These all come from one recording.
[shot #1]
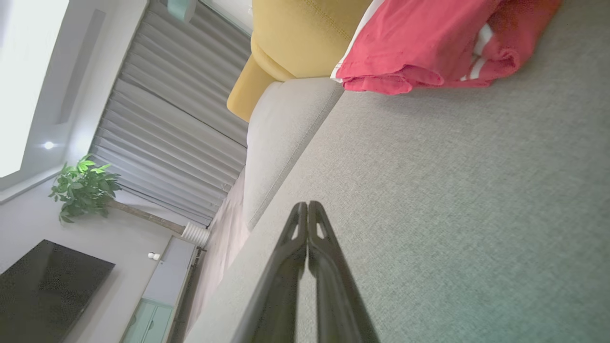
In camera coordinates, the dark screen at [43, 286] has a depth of 6.7 ft.
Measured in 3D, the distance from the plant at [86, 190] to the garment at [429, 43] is 13.4 ft.
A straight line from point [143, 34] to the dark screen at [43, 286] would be 10.4 ft long.
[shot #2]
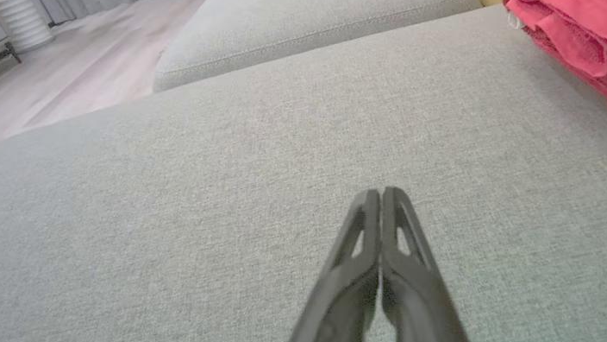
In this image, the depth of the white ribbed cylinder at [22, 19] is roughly 10.6 ft.
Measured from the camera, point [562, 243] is 0.6 ft away.
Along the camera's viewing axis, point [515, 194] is 0.7 ft out.
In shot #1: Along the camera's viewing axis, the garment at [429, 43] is 0.5 ft out.
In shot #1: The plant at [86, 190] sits 9.8 ft from the camera.
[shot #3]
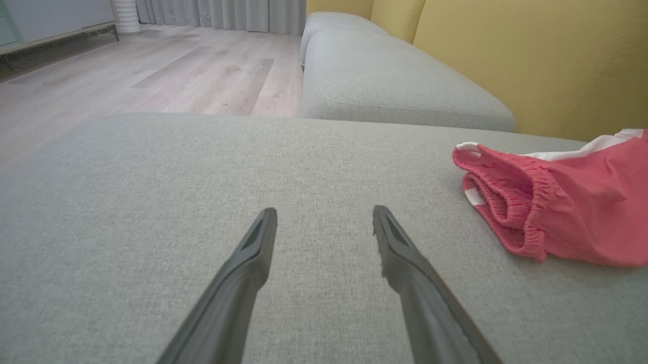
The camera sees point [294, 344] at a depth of 0.5 ft.
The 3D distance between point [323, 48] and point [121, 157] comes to 3.0 ft.
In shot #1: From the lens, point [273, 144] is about 2.6 ft away.
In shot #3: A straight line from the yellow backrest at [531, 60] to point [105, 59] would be 8.5 ft long.
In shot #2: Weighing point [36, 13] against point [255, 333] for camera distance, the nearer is point [255, 333].
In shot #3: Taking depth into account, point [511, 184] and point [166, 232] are 1.0 ft apart.
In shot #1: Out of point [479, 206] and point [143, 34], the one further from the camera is point [143, 34].
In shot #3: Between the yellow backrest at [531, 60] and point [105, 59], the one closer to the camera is the yellow backrest at [531, 60].
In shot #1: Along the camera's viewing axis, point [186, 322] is 7.7 ft out.
